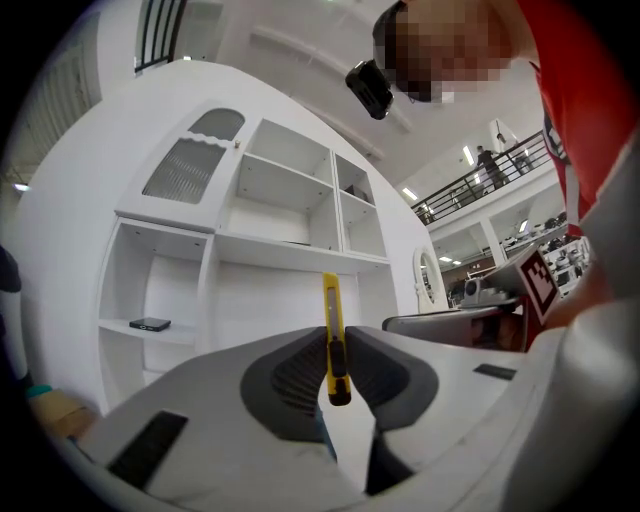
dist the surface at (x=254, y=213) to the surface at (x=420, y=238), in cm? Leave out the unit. 184.3
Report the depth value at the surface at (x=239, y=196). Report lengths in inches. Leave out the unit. 23.6
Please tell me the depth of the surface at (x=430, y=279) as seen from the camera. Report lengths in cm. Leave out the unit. 156.5
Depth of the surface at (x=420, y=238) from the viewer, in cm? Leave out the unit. 168.5
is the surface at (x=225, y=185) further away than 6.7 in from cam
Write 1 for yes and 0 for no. 1
